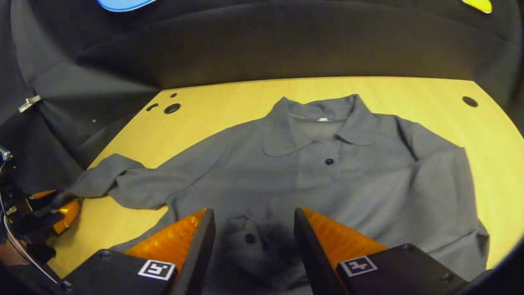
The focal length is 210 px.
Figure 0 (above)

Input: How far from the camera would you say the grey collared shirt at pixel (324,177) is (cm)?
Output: 30.5 cm.
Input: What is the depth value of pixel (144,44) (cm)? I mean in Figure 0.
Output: 42.5 cm.
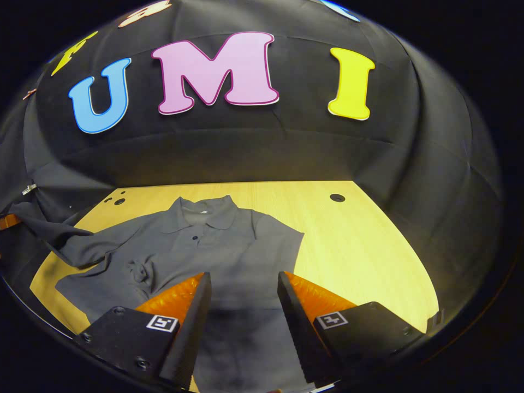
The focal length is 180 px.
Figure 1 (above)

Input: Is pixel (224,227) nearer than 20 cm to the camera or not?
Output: No.
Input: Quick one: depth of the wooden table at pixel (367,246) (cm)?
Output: 35.8 cm.
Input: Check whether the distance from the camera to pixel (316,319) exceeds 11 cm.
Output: No.
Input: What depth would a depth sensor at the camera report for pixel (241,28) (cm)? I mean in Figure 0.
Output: 39.5 cm.
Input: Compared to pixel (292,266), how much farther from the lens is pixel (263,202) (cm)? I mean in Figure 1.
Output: 23.9 cm.
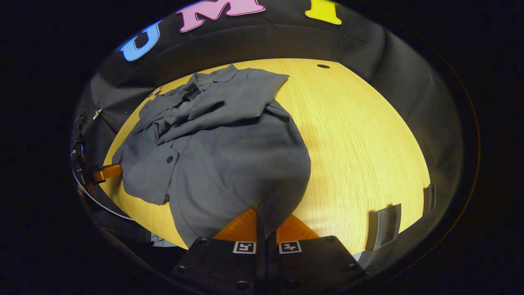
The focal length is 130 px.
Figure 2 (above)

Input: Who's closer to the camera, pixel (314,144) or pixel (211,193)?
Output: Pixel (211,193).
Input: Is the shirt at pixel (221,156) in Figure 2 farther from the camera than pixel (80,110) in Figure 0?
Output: No.
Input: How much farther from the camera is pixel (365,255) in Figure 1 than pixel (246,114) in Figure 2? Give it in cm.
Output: 13.3 cm.
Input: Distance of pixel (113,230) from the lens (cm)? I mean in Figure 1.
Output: 36.2 cm.
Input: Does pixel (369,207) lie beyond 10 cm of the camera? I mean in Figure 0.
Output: Yes.
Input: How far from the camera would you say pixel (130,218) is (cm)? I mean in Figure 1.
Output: 45.3 cm.
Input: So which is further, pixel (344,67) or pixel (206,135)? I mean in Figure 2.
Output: Pixel (344,67).
